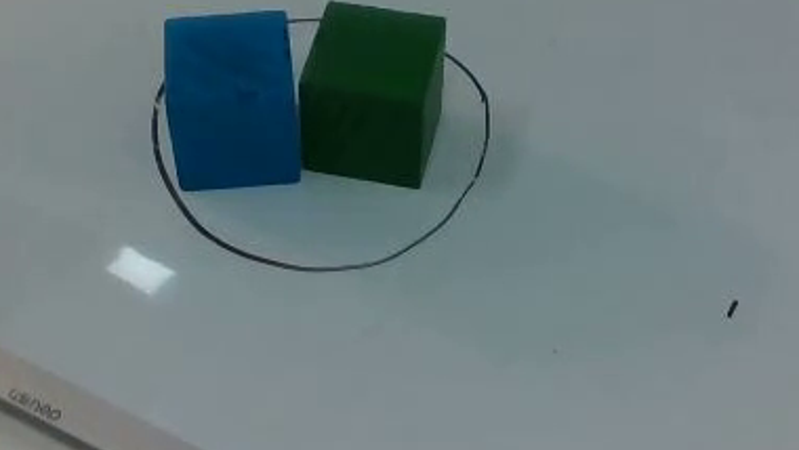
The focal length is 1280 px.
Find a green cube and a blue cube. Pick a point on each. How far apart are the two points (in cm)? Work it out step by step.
Green cube: at (373, 80), depth: about 48.1 cm
Blue cube: at (232, 110), depth: about 47.9 cm
Offset across the image: about 5.4 cm
Depth offset = 48.1 - 47.9 = 0.2 cm
Straight-line distance = sqrt(offset across the image^2 + depth offset^2) = sqrt(5.4^2 + 0.2^2) = 5.4 cm
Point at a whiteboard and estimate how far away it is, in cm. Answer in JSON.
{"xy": [642, 411], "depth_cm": 44.6}
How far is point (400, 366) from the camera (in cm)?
45.8
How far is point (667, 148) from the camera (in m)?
0.529
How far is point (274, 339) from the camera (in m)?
0.467
